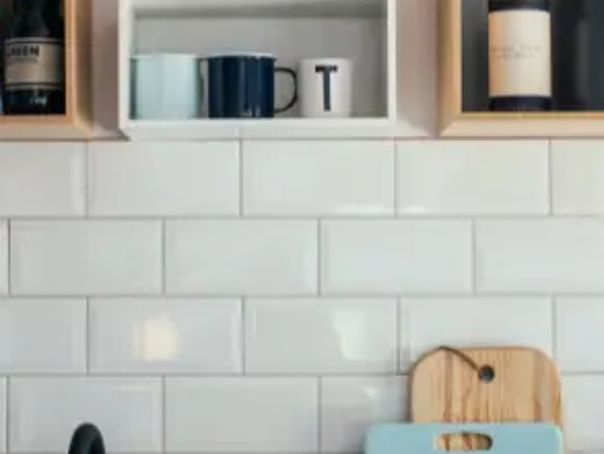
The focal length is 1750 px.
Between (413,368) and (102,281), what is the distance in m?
0.43

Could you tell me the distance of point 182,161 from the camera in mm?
2335

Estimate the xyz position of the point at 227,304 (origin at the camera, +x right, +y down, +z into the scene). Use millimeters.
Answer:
(-99, 103, 2327)

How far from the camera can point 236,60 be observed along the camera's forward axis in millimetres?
2187

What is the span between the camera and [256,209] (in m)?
2.33

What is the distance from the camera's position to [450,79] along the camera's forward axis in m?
2.17

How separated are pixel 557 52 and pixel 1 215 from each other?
0.76m

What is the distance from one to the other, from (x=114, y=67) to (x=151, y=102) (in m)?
0.15

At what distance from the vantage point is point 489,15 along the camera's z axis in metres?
2.20

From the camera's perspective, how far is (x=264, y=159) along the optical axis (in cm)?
234

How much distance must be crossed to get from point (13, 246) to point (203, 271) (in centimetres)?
26

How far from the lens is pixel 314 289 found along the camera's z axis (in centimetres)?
233

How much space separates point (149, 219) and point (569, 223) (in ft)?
1.84

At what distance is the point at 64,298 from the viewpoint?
2.33 meters

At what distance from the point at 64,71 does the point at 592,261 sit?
2.42ft

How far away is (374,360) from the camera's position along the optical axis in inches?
91.2

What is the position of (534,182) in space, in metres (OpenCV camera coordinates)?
(0.31, -0.06, 2.33)

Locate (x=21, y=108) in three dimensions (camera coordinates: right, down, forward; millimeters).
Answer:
(-349, -148, 2173)
